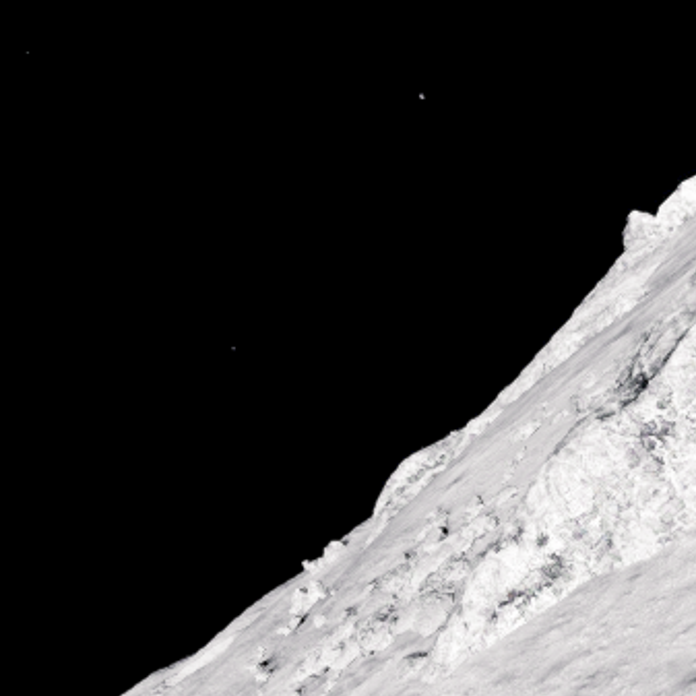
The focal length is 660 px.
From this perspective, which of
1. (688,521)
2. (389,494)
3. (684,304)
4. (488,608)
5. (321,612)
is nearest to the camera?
(688,521)

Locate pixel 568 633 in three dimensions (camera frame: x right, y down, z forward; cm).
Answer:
(402, 518, 1105)

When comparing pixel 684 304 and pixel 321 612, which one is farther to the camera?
pixel 321 612

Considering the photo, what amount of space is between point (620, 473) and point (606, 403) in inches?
101

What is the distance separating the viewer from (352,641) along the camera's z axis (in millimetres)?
17387

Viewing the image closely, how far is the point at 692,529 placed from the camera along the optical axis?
10.9 metres

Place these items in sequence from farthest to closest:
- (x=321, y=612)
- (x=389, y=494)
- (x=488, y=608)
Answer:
(x=389, y=494), (x=321, y=612), (x=488, y=608)

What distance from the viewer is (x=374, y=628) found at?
16.6 m

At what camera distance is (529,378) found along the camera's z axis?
2987 cm

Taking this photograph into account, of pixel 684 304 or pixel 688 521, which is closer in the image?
pixel 688 521

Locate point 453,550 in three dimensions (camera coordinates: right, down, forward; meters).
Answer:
(2.94, 5.56, 17.36)

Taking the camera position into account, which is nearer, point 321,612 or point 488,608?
point 488,608

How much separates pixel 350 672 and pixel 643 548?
8.82 metres

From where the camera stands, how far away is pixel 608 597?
11.1 meters

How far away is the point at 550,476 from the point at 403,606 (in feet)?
21.5

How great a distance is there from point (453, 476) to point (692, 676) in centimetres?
1699

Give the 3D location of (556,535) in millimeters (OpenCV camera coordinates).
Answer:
(4248, 3820, 12560)

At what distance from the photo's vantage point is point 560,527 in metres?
12.5

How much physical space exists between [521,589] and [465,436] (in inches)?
751

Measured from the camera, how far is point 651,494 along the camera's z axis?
11609 millimetres

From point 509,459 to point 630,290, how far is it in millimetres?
10778

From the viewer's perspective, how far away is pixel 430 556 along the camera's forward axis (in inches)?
704

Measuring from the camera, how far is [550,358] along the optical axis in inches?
1121
